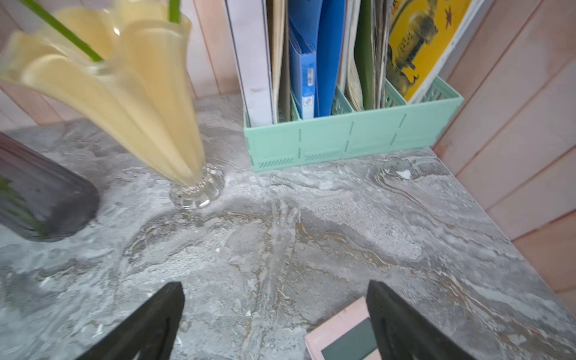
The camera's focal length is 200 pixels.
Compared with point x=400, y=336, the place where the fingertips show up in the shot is higher.
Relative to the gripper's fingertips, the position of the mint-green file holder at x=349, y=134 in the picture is higher.
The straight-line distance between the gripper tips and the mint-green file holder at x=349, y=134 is 273 mm.
